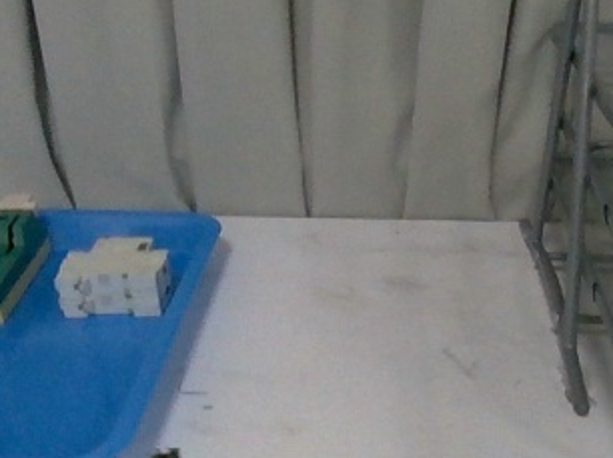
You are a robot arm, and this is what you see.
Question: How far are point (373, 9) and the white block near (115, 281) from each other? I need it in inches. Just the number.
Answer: 11.4

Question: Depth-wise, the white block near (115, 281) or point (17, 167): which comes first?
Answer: white block near (115, 281)

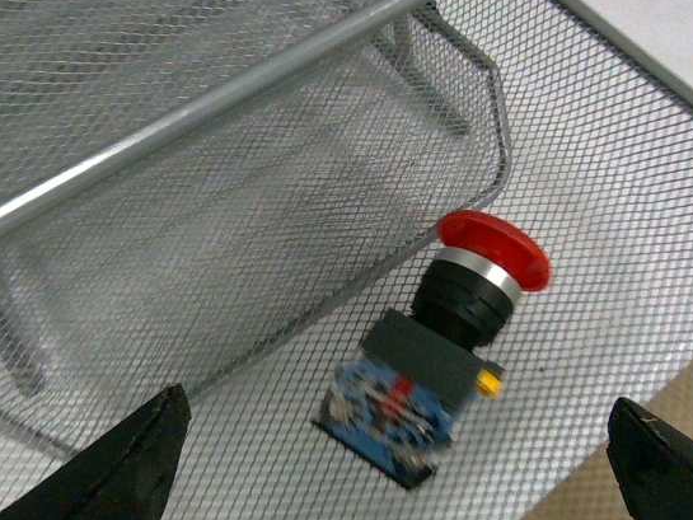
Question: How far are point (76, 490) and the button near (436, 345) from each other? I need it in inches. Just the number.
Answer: 3.4

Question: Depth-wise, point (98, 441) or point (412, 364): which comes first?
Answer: point (98, 441)

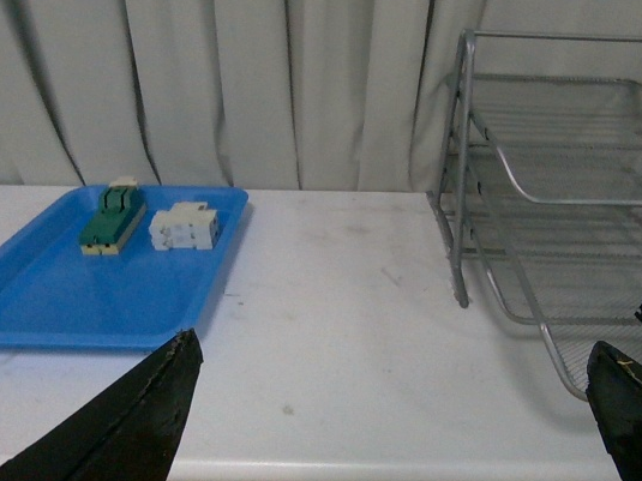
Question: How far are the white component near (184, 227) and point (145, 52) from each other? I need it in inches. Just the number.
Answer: 9.5

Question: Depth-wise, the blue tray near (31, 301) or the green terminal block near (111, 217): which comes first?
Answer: blue tray

